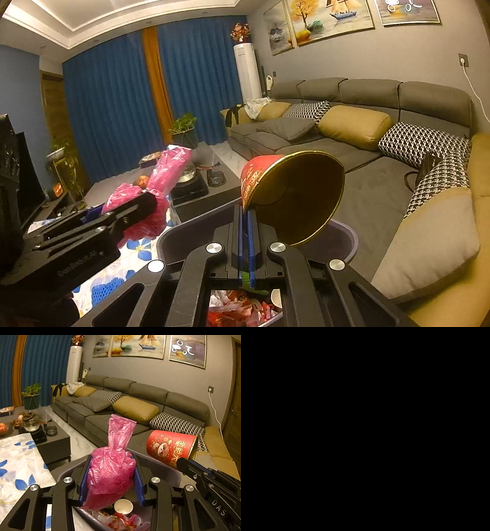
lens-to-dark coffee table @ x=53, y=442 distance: 2.6 feet.
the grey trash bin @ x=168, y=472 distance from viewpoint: 1.0 feet.
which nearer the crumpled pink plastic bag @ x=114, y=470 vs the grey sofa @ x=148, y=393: The crumpled pink plastic bag.
